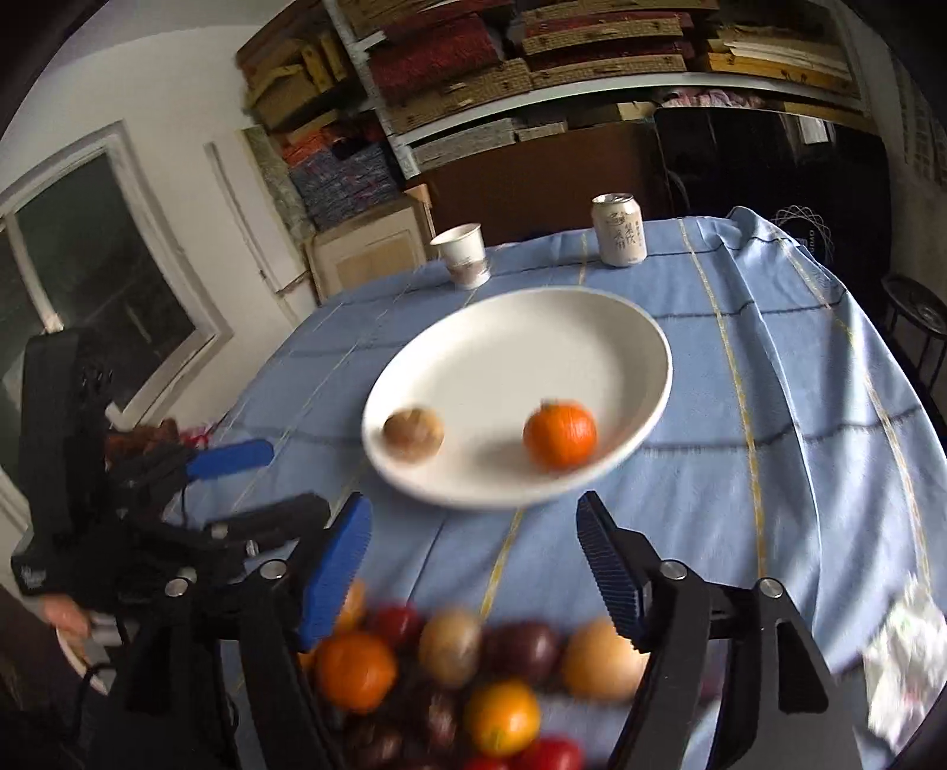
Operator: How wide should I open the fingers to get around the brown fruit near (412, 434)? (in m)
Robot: In reality, the brown fruit near (412, 434) is 0.046 metres wide.
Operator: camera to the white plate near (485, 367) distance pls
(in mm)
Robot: The camera sees the white plate near (485, 367) at a depth of 355 millimetres.
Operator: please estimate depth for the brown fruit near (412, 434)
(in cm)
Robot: The brown fruit near (412, 434) is at a depth of 25.6 centimetres.
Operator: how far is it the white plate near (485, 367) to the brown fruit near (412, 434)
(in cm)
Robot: The real-world distance between the white plate near (485, 367) and the brown fruit near (412, 434) is approximately 12.6 centimetres.
